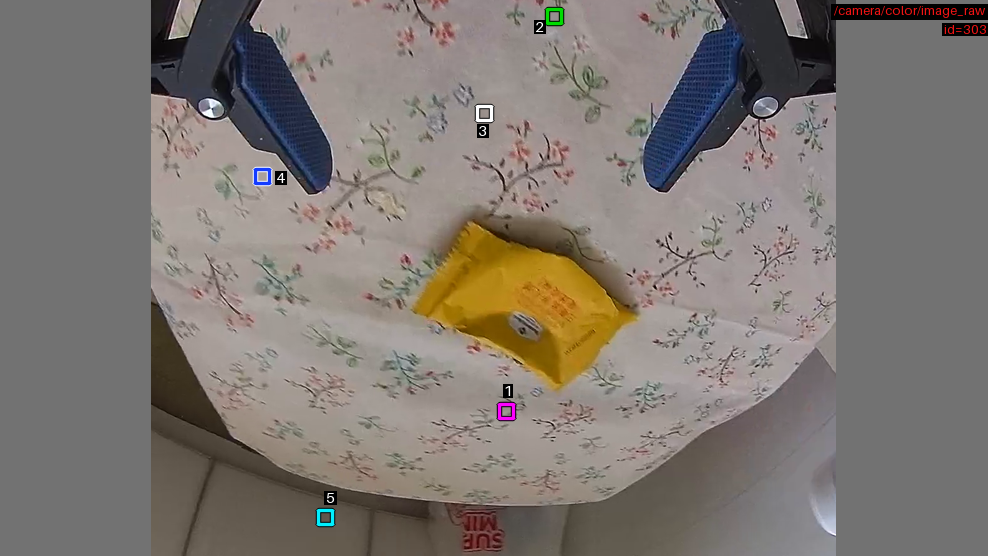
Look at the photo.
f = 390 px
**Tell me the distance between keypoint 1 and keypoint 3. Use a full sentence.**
A straight line from keypoint 1 to keypoint 3 would be 0.221 meters long.

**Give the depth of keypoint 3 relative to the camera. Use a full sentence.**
Keypoint 3 sits 0.174 meters from the camera.

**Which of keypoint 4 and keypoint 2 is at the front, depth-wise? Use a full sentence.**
Keypoint 4 and keypoint 2 differ in depth, and the closer of them is keypoint 2.

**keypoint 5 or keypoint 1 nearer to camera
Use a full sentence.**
Of keypoint 5 and keypoint 1, the one in front from the camera's view is keypoint 1.

